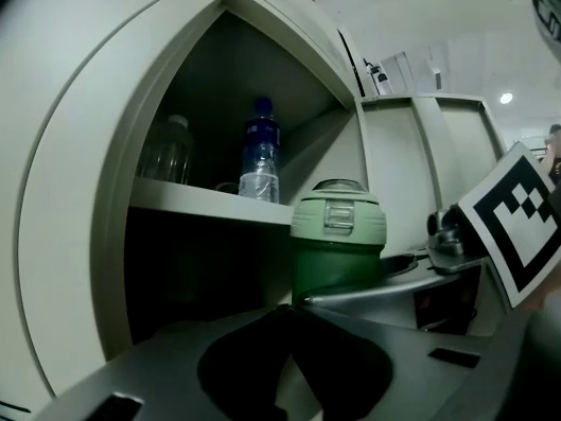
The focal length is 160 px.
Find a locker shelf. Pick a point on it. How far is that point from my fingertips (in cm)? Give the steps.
Where the fingertips would meet: at (302, 298), depth ≈ 11.0 cm
Locker shelf: at (206, 199), depth ≈ 10.9 cm
Ahead = object depth - fingertip depth = 10.9 - 11.0 = -0.1 cm
Right of the fingertips ≈ -7.1 cm
Down from the fingertips ≈ -7.2 cm
Straight-line distance = √(ahead² + right² + down²) = √((-0.1)² + (-7.1)² + (-7.2)²) = 10.1 cm
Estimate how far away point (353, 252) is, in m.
0.11
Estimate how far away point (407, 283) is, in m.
0.07
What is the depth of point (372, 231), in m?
0.10
